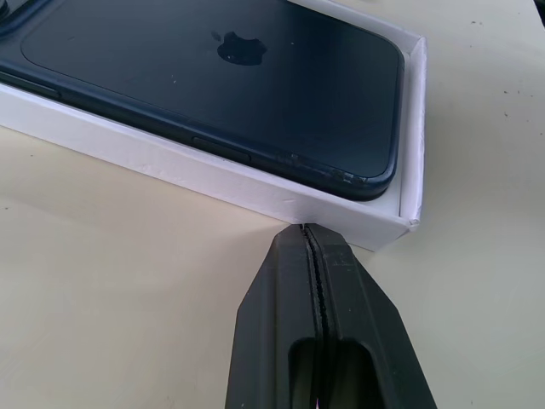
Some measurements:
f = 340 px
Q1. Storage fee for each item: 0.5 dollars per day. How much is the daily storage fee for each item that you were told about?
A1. The storage fee is 0.5 dollars per day for each item.

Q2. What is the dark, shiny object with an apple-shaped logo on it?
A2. An Apple phone

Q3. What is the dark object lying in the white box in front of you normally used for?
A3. It is normally used for making calls, sending messages and running apps.

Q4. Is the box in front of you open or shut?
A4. The box is open.

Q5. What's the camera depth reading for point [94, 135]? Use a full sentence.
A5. From where the picture was taken, point [94, 135] is about 94 mm away.

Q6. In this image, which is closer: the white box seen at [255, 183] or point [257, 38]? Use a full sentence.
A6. The nearer to the camera, of the white box seen at [255, 183] and point [257, 38], is the white box seen at [255, 183].

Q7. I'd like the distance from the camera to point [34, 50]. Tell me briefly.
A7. The image puts point [34, 50] at a depth of 92 mm.

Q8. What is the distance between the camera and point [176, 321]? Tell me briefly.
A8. Point [176, 321] has a depth from the camera of 88 mm.

